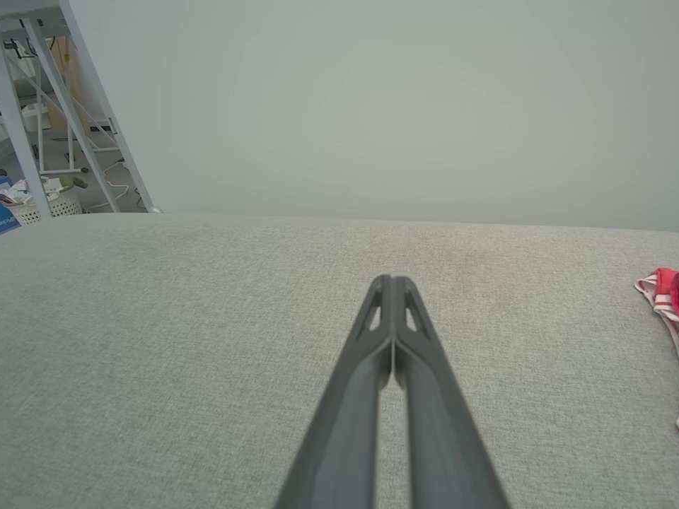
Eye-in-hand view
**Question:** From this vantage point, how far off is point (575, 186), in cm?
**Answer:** 55.1 centimeters from the camera.

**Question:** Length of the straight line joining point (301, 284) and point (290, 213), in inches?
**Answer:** 18.0 inches

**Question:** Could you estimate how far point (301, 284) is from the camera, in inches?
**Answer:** I'd say 13.5 inches.

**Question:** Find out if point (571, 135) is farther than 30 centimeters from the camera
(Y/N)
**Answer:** Y

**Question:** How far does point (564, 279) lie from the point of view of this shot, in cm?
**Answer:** Maybe 31.1 centimeters.

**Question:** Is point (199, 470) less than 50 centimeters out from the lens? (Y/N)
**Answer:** Y

